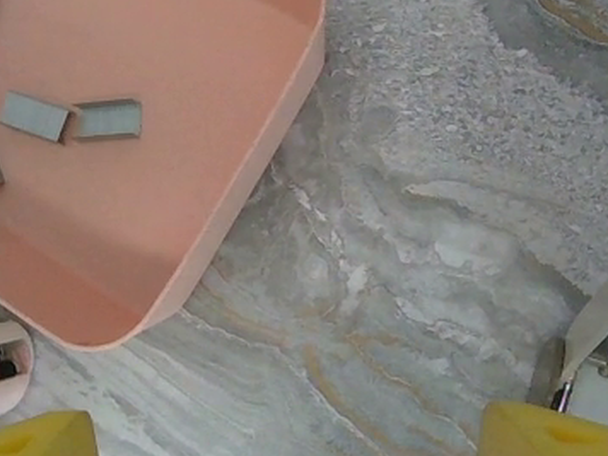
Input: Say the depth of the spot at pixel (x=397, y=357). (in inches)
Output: About 8.3in
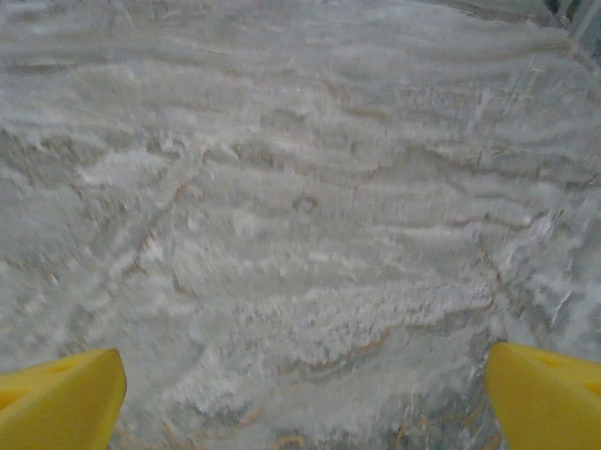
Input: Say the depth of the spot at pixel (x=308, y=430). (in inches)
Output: About 5.8in
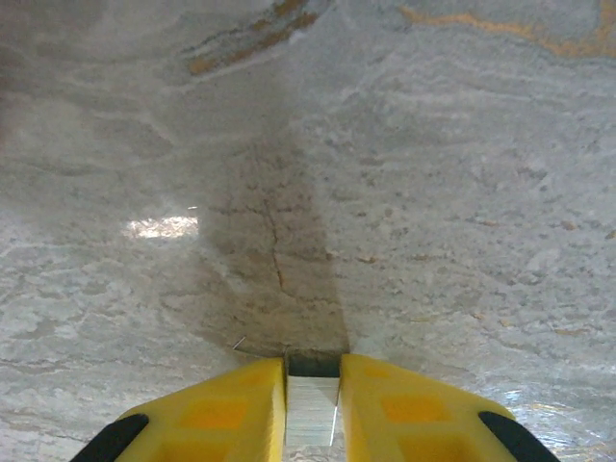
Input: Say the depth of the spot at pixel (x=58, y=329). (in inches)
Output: About 3.4in
